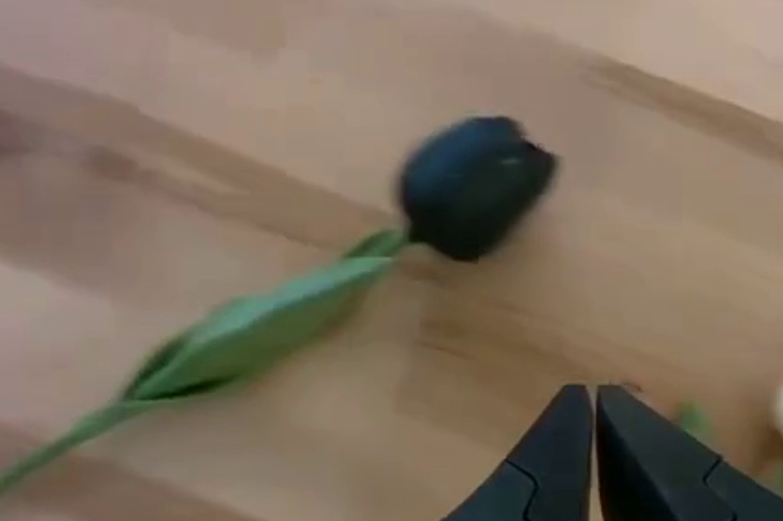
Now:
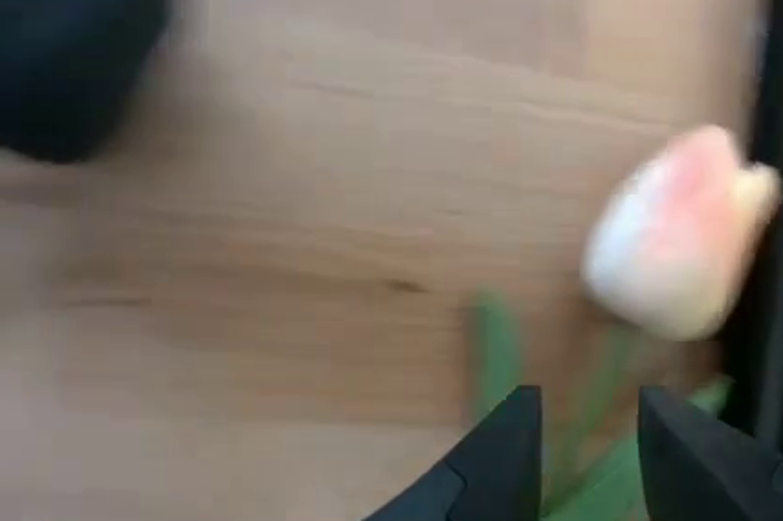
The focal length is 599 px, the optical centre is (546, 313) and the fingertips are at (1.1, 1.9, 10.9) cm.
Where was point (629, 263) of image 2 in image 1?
out of view
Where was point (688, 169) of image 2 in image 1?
out of view
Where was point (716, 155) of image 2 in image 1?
out of view
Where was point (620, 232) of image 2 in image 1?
out of view
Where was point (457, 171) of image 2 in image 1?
[695, 314]
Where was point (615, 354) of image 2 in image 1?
out of view
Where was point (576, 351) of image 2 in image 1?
[758, 468]
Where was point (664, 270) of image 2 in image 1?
out of view
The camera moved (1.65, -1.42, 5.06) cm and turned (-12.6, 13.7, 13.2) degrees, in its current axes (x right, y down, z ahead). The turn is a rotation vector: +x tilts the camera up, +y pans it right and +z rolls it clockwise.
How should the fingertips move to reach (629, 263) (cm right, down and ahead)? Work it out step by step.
In image 1: out of view, so can't triangulate
Estimated depth: about 12.5 cm
Right of the camera = (x - centre x) * depth / focal length = (629 - 546) * 12.5 / 599 = 1.7 cm
Down from the camera = (y - centre y) * depth / focal length = (263 - 313) * 12.5 / 599 = -1.0 cm
Offset = (right, down, depth) - fingertips = (1.7, -1.0, 12.5) - (1.1, 1.9, 10.9) = (0.6, -2.9, 1.6) cm
If I closed now, would that point be between the fingertips? no
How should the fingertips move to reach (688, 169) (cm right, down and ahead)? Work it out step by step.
In image 1: out of view, so can't triangulate
Estimated depth: about 12.6 cm
Right of the camera = (x - centre x) * depth / focal length = (688 - 546) * 12.6 / 599 = 3.0 cm
Down from the camera = (y - centre y) * depth / focal length = (169 - 313) * 12.6 / 599 = -3.0 cm
Offset = (right, down, depth) - fingertips = (3.0, -3.0, 12.6) - (1.1, 1.9, 10.9) = (1.9, -4.9, 1.7) cm
If I closed now, would that point be between the fingertips? no
